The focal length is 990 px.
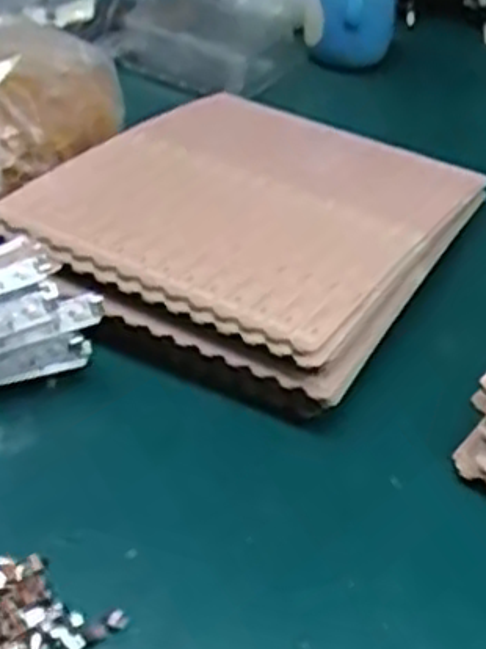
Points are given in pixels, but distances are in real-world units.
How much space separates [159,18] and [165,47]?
3.8 centimetres

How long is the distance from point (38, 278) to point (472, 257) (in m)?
0.310

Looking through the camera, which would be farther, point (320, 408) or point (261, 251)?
point (261, 251)

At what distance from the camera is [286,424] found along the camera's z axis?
557 mm

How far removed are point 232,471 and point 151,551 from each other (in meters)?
0.066

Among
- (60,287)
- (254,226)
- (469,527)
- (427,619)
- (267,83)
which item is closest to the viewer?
(427,619)

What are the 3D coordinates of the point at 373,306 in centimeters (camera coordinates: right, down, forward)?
(8.0, -1.1, 59.9)

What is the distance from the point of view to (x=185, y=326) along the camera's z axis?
23.07 inches

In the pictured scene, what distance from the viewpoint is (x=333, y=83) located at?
93.9cm

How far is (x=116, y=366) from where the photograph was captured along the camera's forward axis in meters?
0.577

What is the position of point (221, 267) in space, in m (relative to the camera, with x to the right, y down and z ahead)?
(-0.013, -0.035, 0.605)

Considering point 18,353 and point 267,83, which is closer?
point 18,353

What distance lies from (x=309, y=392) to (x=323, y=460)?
0.040 meters

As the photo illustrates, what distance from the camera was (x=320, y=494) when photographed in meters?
0.523

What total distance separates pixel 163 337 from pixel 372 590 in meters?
0.199

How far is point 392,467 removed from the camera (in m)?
0.543

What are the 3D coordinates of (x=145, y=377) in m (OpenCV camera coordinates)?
(-0.056, 0.031, 0.572)

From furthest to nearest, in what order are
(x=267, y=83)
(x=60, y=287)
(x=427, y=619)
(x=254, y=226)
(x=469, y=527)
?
(x=267, y=83) → (x=254, y=226) → (x=60, y=287) → (x=469, y=527) → (x=427, y=619)

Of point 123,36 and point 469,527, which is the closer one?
point 469,527

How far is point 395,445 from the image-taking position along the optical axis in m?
0.557

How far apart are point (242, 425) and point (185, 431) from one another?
0.035m

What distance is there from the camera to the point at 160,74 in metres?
0.962

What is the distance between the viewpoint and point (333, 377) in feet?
1.832
